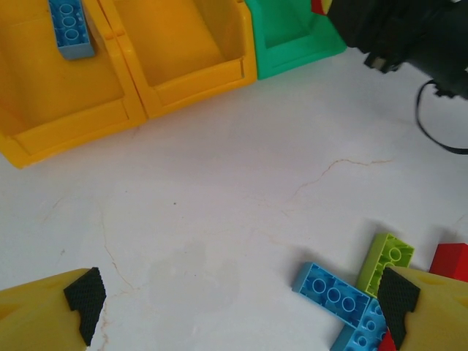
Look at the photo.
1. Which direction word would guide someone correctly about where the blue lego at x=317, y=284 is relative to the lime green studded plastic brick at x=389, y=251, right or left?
left
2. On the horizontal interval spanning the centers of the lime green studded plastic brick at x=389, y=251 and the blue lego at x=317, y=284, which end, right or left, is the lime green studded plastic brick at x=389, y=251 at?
right
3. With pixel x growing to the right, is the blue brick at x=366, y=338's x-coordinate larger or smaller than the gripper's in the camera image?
larger
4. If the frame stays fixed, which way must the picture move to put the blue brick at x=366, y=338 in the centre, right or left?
left
